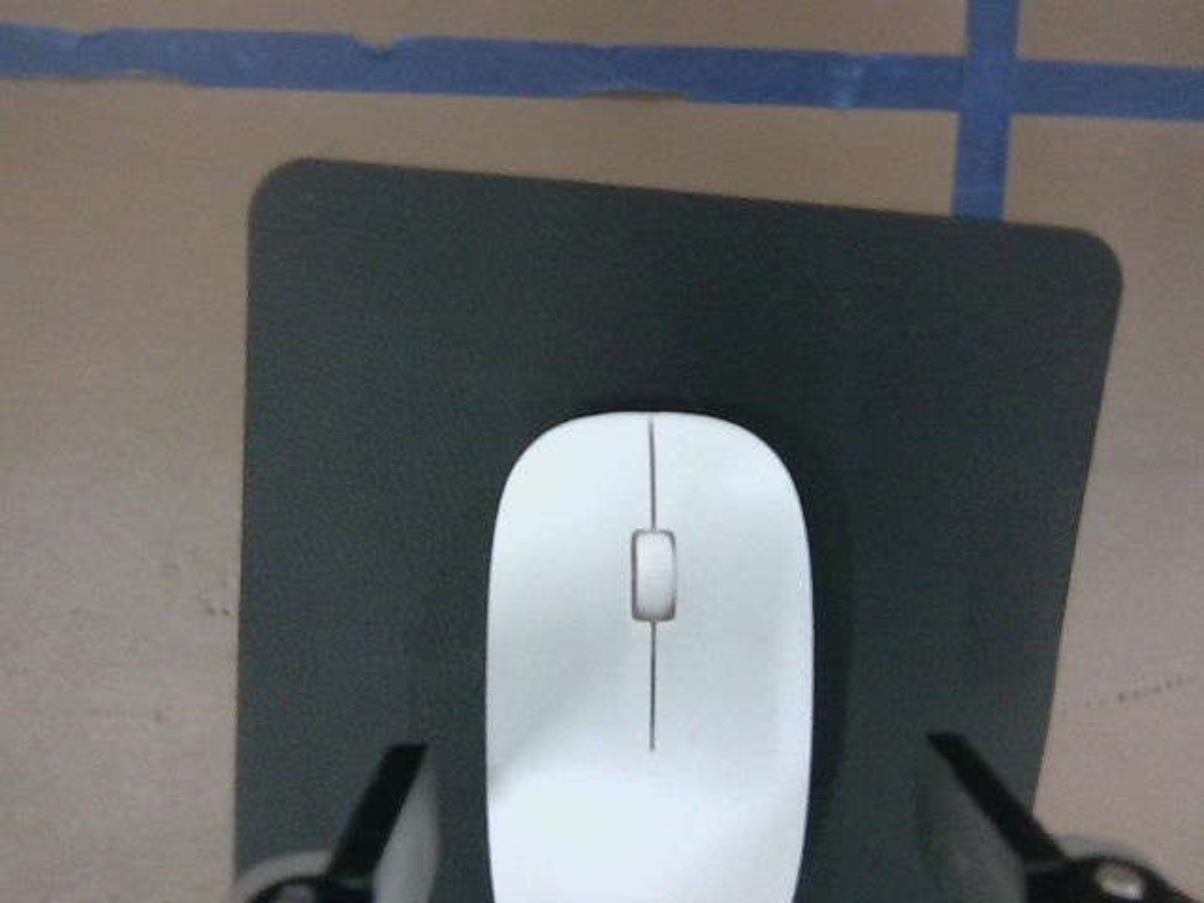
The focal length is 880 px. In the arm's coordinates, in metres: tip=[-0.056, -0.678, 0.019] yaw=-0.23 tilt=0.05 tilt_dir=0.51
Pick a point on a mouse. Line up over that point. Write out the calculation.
Mouse: at (649, 640)
Where the gripper would land: (670, 766)
Error right in the image ≈ -0.003 m
Error up in the image ≈ 0.025 m
Image right, in the arm's axes = (cos(yaw), sin(yaw)) = (cos(-0.23), sin(-0.23)) = (0.974, -0.228)
Image up, in the arm's axes = (-sin(yaw), cos(yaw)) = (0.228, 0.974)
Move = error right × image right + error up × image up = -0.003 × (0.974, -0.228) + 0.025 × (0.228, 0.974) = (0.003, 0.025) m
New position = tip + move = (-0.056, -0.678) + (0.003, 0.025) = (-0.053, -0.653) m
Distance to move = √(0.003² + 0.025²) = 0.025 m
Lined up to begin with (within 0.02 m)? 0.025 ≥ 0.02, so no
